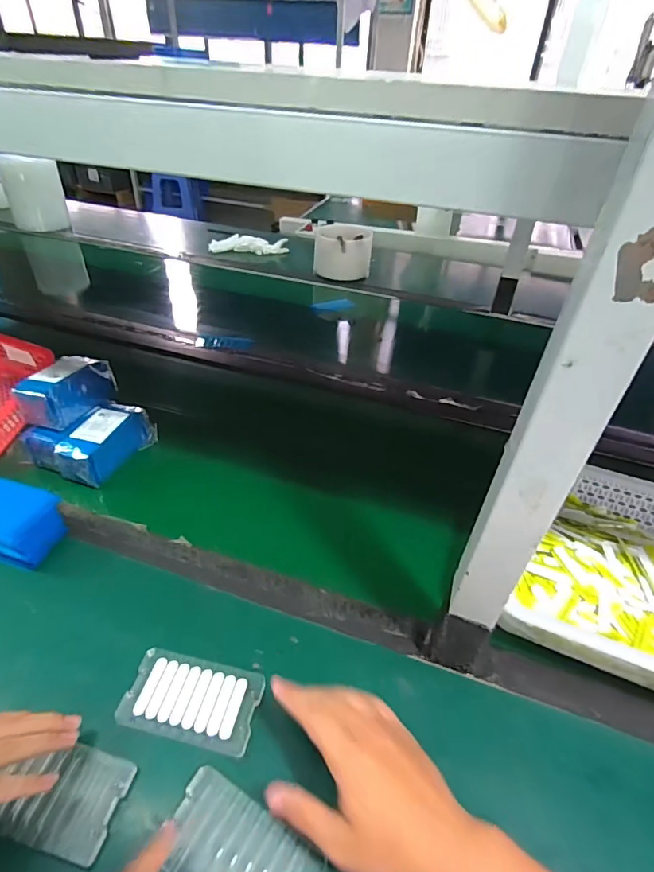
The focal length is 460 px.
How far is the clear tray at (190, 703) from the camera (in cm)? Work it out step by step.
Edge pixels: (123, 696), (251, 733)
Physical size ≈ 12.6 cm
Size in the image = √((251 − 123)² + (733 − 696)²) = 133 px
Distance = focal length × physical size / size in the image = 460 × 12.6 / 133 = 43.6 cm
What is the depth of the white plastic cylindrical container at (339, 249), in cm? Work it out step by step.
Edge pixels: (313, 252), (371, 252)
Physical size ≈ 16.2 cm
Size in the image = 371 − 313 = 58 px
Distance = focal length × physical size / size in the image = 460 × 16.2 / 58 = 128.5 cm
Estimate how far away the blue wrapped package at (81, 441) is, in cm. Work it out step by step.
Edge pixels: (35, 465), (156, 429)
Physical size ≈ 18.7 cm
Size in the image = √((156 − 35)² + (465 − 429)²) = 126 px
Distance = focal length × physical size / size in the image = 460 × 18.7 / 126 = 68.3 cm
